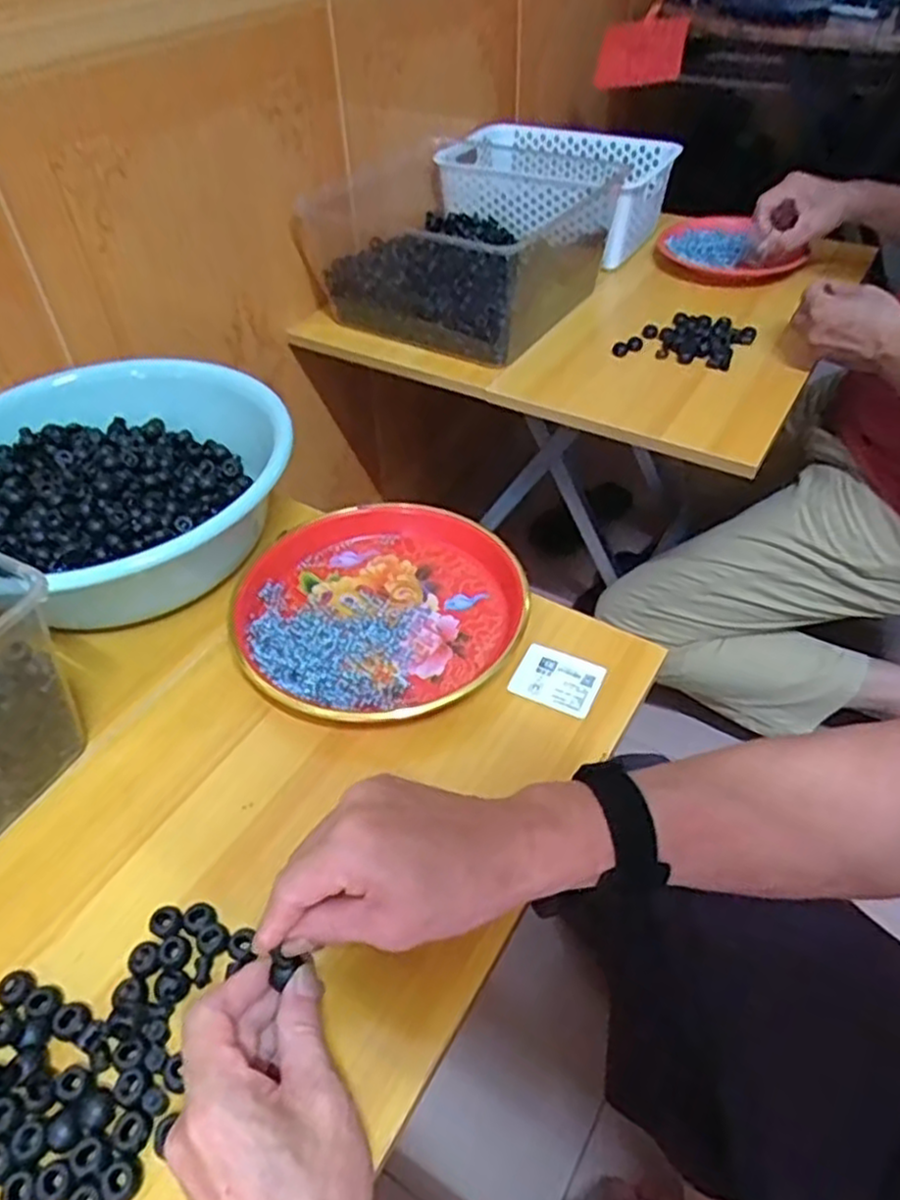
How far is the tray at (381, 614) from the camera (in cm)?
59.2
